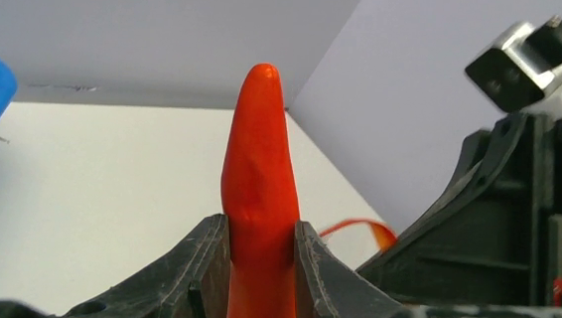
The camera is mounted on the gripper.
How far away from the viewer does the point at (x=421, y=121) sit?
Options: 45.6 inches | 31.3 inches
31.3 inches
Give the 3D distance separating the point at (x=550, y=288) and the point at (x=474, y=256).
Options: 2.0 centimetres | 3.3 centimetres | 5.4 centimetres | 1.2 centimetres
3.3 centimetres
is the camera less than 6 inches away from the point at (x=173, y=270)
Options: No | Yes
Yes
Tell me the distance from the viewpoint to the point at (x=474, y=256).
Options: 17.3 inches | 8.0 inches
8.0 inches
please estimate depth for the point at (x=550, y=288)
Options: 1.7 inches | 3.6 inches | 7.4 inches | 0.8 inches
7.4 inches
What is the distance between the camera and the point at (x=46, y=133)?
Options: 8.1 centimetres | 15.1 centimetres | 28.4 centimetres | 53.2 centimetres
53.2 centimetres
